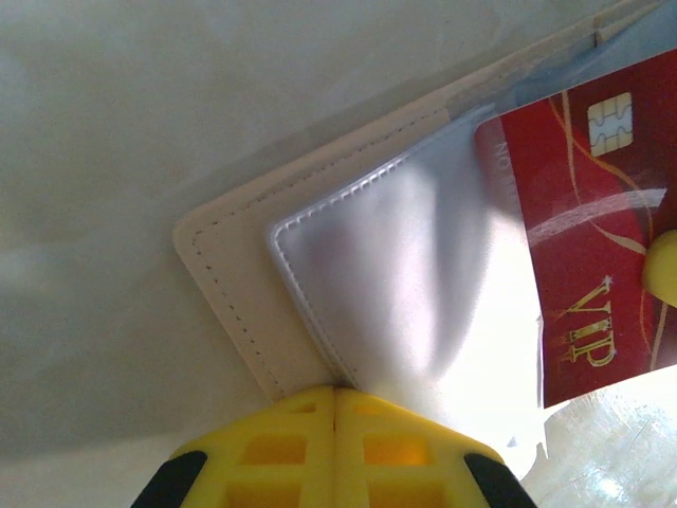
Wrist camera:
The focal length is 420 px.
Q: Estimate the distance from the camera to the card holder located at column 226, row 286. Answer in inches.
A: around 3.2in
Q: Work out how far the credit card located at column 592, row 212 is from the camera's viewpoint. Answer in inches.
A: around 3.6in
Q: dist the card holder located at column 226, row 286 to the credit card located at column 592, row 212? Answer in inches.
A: around 3.2in
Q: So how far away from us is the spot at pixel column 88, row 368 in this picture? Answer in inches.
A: around 2.9in
